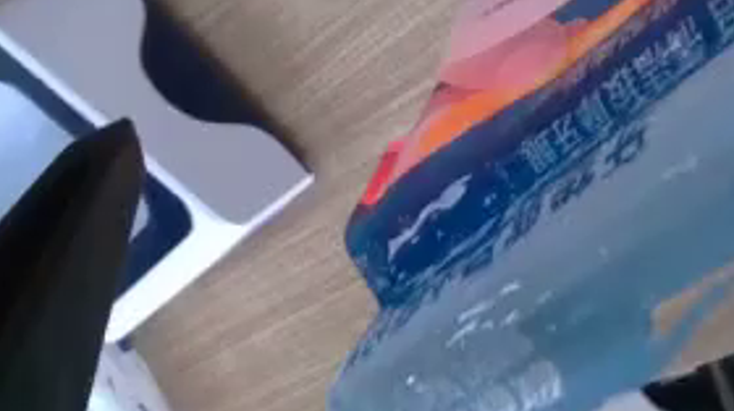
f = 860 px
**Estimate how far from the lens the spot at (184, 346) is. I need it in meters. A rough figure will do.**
I'd estimate 0.37 meters.

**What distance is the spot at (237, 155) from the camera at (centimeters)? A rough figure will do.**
Its depth is about 29 centimeters.

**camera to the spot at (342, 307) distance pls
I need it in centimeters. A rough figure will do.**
It's 33 centimeters away.

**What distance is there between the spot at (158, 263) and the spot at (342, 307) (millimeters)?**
About 74 millimeters, straight-line.

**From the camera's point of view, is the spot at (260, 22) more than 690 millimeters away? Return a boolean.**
false

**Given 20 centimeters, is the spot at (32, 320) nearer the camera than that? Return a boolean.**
true

